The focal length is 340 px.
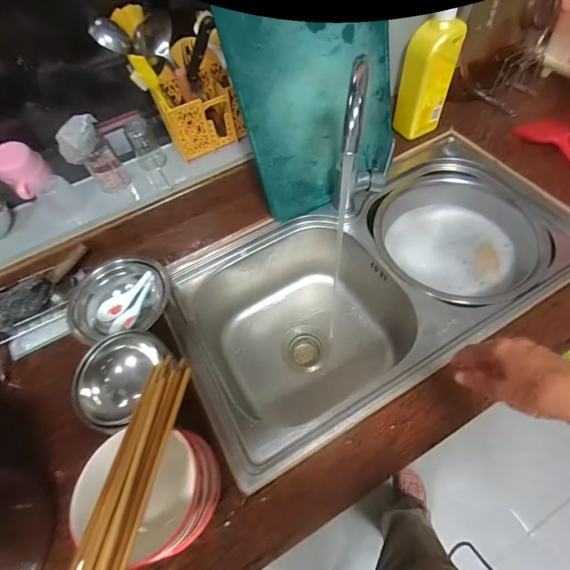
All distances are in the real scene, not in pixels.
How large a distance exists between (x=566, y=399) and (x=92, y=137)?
721 mm

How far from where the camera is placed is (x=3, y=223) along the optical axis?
61.2 centimetres

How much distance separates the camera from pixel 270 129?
0.605 metres

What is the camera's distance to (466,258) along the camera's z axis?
721 mm

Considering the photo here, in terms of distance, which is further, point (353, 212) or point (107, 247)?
point (353, 212)

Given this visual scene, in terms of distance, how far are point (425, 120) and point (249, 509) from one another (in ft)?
2.656

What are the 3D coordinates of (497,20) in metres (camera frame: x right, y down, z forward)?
(0.502, -0.624, 0.814)

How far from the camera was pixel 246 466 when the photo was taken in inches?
19.36

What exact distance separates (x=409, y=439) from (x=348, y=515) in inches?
32.67

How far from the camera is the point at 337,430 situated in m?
0.496

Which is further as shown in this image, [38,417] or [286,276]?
[286,276]

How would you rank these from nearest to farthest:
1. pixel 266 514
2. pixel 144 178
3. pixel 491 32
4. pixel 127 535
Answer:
pixel 127 535 → pixel 266 514 → pixel 144 178 → pixel 491 32

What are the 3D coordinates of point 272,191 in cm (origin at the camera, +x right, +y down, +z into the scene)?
(-2.4, -18.4, 67.6)

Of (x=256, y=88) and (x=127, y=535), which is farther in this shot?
(x=256, y=88)

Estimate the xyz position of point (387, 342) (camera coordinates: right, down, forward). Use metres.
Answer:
(0.226, 0.127, 0.758)

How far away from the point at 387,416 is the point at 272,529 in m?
0.209

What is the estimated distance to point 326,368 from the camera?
770 millimetres

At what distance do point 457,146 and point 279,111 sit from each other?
1.575ft

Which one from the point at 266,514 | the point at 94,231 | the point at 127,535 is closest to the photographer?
the point at 127,535

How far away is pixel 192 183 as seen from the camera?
67.9 centimetres

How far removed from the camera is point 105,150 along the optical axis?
63.2 cm

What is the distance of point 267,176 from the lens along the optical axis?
0.653 meters

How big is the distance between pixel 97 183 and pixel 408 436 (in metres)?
0.685
